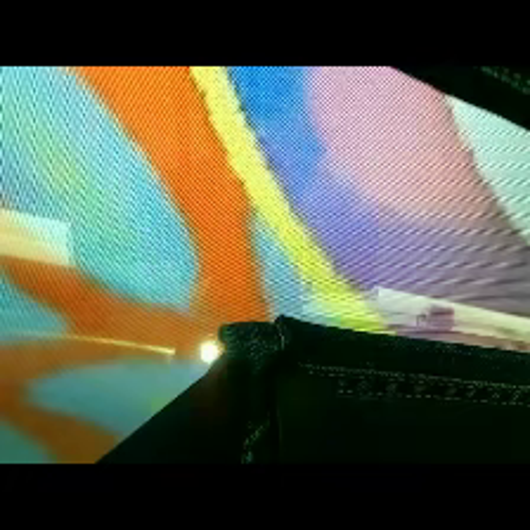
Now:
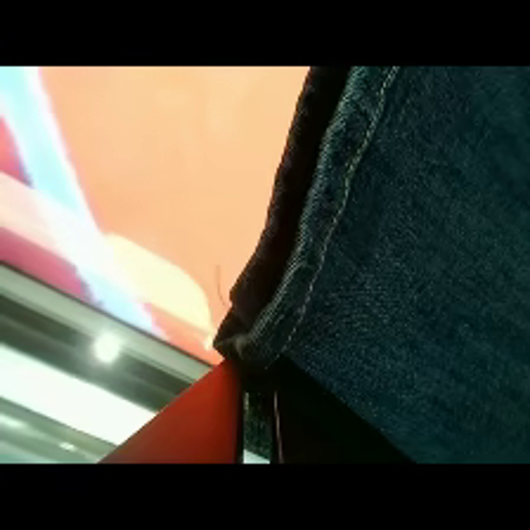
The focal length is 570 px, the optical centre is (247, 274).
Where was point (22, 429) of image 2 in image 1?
out of view
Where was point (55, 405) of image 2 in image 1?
out of view
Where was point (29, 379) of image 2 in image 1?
out of view
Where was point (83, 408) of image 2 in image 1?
out of view
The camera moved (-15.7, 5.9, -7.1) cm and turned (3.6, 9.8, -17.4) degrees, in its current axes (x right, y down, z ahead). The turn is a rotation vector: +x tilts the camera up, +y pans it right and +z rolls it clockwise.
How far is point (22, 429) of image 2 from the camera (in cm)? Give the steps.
Match in image 1: out of view, so can't triangulate
Estimated depth ≈ 27.5 cm
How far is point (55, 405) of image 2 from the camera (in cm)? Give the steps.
Match in image 1: out of view, so can't triangulate
Estimated depth ≈ 27.3 cm
